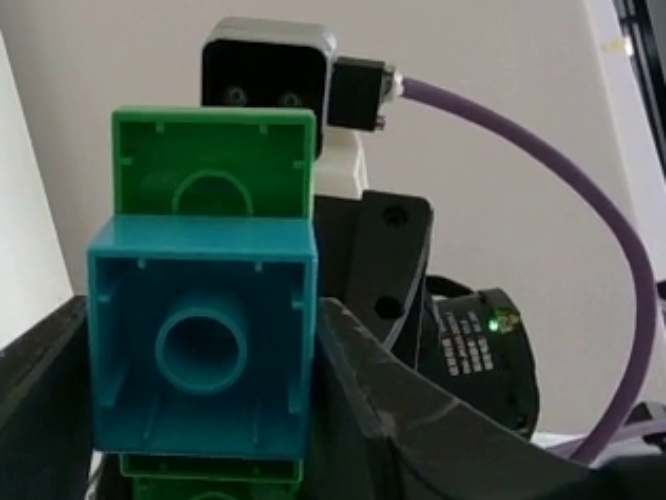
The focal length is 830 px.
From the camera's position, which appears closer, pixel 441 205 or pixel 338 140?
pixel 338 140

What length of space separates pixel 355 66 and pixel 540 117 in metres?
0.562

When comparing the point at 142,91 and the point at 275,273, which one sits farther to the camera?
the point at 142,91

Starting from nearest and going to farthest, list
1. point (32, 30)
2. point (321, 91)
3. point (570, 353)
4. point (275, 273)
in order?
point (275, 273), point (321, 91), point (32, 30), point (570, 353)

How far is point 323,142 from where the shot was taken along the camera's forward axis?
28.0 centimetres

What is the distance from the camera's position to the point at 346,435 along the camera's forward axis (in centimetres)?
10.4

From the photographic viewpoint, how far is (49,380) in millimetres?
107

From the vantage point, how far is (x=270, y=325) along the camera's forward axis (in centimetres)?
12.3

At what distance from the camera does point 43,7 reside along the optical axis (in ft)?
2.542

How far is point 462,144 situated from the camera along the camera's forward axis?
31.69 inches

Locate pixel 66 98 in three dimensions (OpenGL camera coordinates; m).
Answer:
(-0.262, 0.149, -0.785)

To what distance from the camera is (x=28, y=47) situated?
0.779 meters

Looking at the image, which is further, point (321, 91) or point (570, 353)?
point (570, 353)

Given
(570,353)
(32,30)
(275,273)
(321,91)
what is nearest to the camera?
(275,273)

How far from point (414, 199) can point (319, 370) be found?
128 mm

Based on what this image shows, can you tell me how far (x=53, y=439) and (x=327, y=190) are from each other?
165mm

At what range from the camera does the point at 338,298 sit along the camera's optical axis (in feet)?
0.733

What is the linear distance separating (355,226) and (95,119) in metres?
0.610

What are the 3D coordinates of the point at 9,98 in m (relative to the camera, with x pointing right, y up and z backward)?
(-0.294, 0.138, -0.720)

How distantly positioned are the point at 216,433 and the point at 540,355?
2.430ft

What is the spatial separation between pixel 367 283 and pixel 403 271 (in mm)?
11

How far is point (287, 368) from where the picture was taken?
0.412ft

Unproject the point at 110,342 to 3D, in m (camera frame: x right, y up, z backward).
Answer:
(-0.033, -0.014, -0.120)
